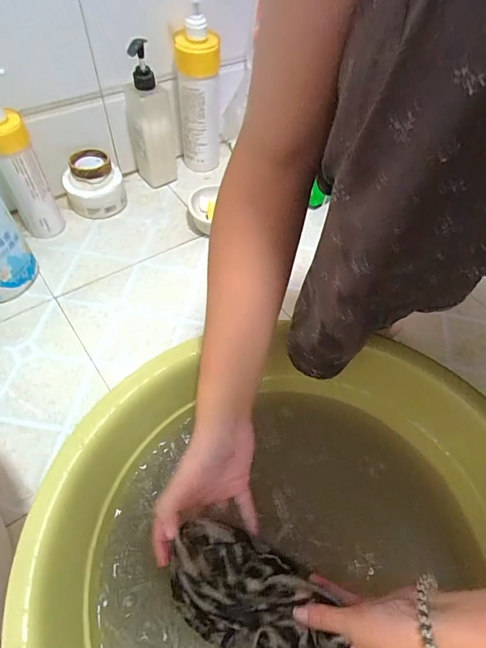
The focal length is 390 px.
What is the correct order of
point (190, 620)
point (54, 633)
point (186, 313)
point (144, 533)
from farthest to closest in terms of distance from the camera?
point (186, 313), point (144, 533), point (190, 620), point (54, 633)

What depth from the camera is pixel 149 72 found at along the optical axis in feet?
2.366

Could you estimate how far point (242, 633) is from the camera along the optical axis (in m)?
0.299

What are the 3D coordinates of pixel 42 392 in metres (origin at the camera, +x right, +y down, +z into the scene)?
(-0.279, 0.100, 0.536)

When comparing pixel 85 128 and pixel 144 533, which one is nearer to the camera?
pixel 144 533

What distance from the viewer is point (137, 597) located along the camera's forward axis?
0.318 m

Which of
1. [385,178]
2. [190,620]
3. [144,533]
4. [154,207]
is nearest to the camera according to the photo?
[385,178]

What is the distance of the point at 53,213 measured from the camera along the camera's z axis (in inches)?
28.58

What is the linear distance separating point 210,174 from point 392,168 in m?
0.748

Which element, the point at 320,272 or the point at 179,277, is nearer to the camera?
the point at 320,272

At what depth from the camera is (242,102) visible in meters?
0.844

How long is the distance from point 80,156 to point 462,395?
2.428 feet

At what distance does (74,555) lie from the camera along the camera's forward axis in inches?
12.36

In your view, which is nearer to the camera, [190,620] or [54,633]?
[54,633]

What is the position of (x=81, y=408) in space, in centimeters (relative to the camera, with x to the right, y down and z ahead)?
(-21.9, 12.0, 52.0)

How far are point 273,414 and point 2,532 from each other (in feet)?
1.127

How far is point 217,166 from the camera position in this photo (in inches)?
35.25

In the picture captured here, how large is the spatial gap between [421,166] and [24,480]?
0.528 m

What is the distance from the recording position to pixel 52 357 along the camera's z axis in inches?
22.36

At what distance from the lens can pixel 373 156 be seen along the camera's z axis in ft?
0.675

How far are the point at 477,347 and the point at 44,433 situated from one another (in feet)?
2.139

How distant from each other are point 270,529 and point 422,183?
0.326 m

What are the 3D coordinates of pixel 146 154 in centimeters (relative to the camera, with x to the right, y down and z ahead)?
(-18.2, -31.1, 79.2)
